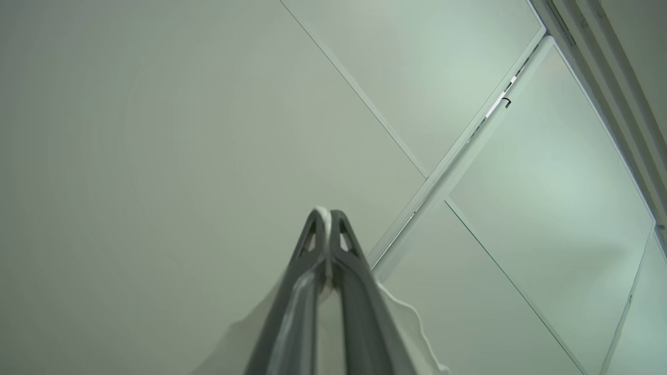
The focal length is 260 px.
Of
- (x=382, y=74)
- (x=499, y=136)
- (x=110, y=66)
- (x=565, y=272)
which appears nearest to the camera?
(x=110, y=66)

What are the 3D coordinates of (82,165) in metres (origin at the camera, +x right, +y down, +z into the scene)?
(-0.352, -0.049, 0.344)

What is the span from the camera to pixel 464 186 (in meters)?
0.53

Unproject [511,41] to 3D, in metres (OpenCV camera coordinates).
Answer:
(0.388, -0.346, 0.537)

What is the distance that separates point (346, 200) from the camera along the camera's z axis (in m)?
0.46

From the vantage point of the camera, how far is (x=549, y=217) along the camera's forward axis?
60.9 centimetres

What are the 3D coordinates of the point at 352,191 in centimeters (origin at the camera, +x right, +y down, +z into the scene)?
(3.5, -1.6, 46.4)

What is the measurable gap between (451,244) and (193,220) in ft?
1.60

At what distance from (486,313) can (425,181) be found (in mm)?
340

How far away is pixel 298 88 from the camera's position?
0.42 m

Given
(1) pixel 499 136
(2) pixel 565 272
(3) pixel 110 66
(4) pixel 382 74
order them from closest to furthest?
(3) pixel 110 66, (4) pixel 382 74, (1) pixel 499 136, (2) pixel 565 272

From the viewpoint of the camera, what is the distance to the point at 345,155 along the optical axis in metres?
0.46

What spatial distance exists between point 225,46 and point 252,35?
1.82 inches

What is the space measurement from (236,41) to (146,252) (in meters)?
0.35

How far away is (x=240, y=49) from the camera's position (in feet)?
1.30

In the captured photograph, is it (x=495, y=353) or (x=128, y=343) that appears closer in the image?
(x=128, y=343)

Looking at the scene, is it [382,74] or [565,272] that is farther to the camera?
[565,272]

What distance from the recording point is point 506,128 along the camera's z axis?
0.56 metres

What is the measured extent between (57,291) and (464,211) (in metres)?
0.71

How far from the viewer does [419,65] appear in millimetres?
478

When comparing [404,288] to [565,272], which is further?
[565,272]

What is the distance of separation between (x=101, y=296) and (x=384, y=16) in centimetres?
64.7

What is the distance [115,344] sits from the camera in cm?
36.4
